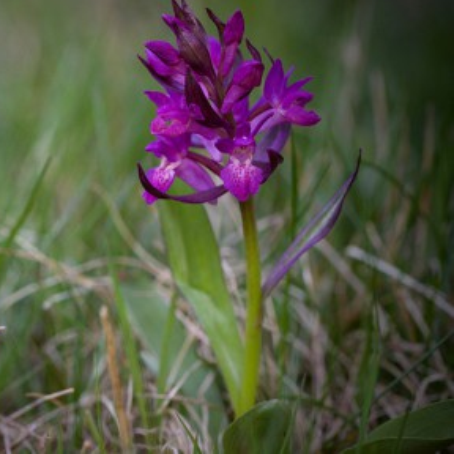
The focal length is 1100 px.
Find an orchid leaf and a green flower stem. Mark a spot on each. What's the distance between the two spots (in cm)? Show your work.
Orchid leaf: pixel (204, 284), depth ≈ 33.6 cm
Green flower stem: pixel (251, 311), depth ≈ 32.0 cm
Gap in the image plane ≈ 1.4 cm
Depth gap = 33.6 − 32.0 = 1.6 cm
Straight-line distance = √(gap in the image plane² + depth gap²) = √(1.4² + 1.6²) = 2.1 cm
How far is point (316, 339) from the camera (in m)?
0.379
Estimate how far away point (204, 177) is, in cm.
31.9
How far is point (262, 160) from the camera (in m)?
0.312
